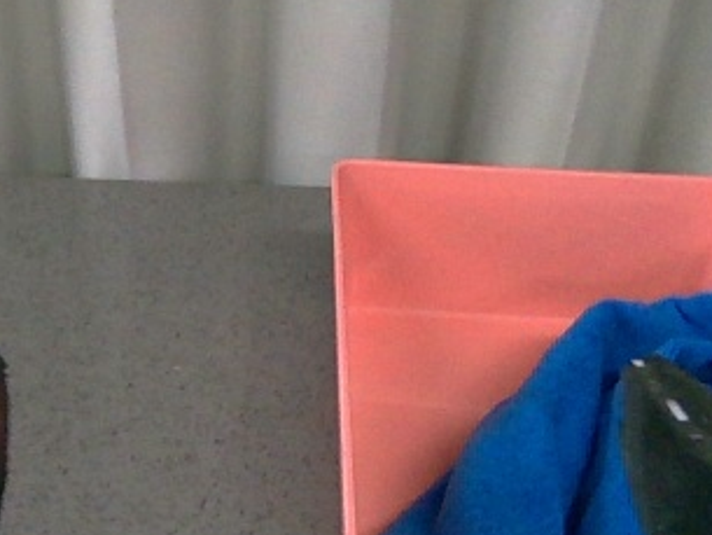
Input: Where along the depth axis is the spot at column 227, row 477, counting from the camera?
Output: 48.6 cm
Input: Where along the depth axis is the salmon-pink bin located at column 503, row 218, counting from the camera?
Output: 57.0 cm
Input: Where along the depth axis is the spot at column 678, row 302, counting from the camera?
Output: 52.6 cm
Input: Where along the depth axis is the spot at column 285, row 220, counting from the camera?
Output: 70.4 cm
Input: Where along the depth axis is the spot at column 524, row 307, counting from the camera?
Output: 61.0 cm
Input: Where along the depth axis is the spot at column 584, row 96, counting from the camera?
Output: 68.5 cm
